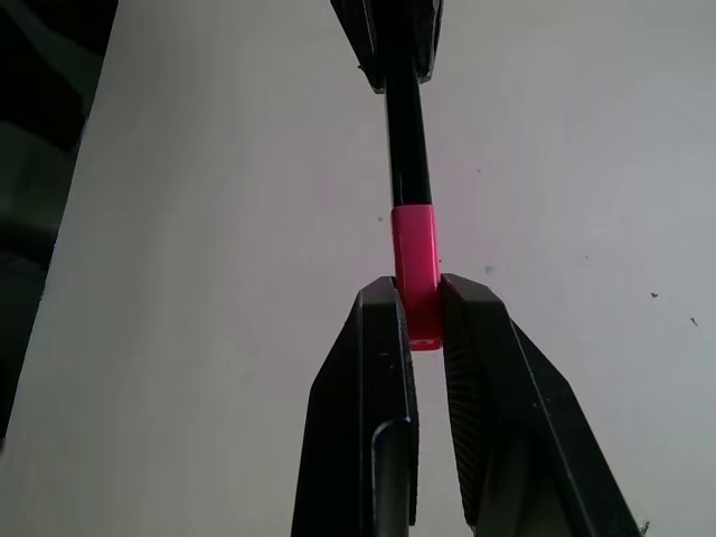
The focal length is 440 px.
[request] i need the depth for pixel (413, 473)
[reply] 6.3 centimetres.
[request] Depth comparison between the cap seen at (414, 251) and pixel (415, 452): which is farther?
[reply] The cap seen at (414, 251).
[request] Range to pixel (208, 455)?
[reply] 15.3 centimetres.
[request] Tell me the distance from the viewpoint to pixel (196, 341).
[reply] 17.0 centimetres.
